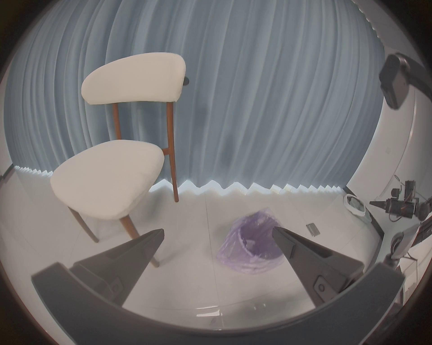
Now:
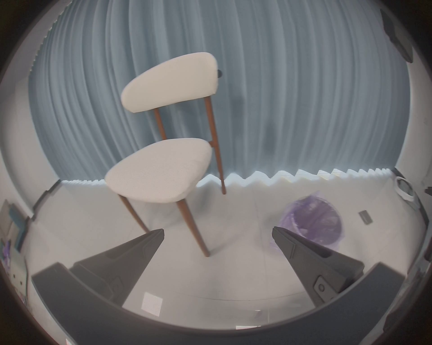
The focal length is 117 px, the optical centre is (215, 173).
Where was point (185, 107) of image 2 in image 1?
[147, 106]
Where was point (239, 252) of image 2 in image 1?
[189, 262]
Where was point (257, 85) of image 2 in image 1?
[224, 98]
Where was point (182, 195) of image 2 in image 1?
[124, 212]
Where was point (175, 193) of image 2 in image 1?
[116, 210]
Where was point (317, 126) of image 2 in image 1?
[274, 145]
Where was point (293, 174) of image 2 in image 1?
[247, 187]
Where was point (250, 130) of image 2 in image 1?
[209, 141]
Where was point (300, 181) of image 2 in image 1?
[253, 194]
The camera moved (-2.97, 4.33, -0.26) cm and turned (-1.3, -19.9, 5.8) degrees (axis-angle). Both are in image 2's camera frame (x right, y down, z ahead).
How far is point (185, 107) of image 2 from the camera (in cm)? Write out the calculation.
In image 1: (147, 106)
Lens distortion: too large to triangulate
Estimated depth ≈ 59.7 cm
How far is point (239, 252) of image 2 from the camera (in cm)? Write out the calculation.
In image 1: (189, 262)
Lens distortion: too large to triangulate
Estimated depth ≈ 49.6 cm
